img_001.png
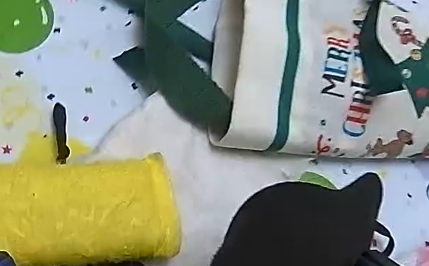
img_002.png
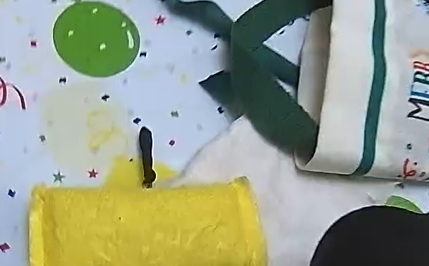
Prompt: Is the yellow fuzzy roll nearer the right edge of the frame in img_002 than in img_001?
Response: yes

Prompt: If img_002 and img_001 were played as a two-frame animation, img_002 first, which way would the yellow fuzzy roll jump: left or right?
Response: left

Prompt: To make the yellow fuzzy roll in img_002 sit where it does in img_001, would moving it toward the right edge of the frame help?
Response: no

